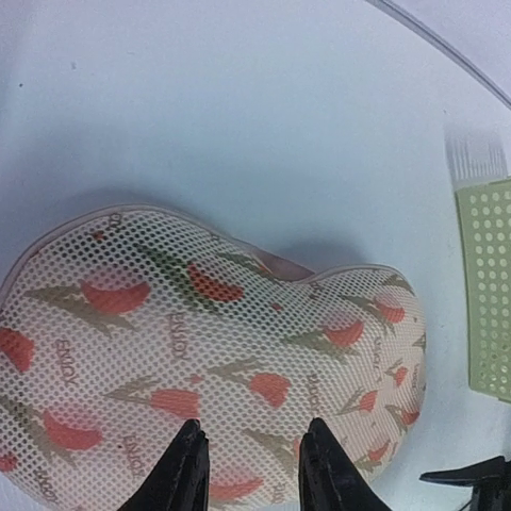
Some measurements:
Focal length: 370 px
Side offset from my fingertips to the pale green basket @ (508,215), in meters? Leave out the unit. Use signs: + is right.
0.268

If the hand keeps moving straight where it points, how far until the fingertips are level with the pale green basket, in meters? Leave out the unit.
0.249

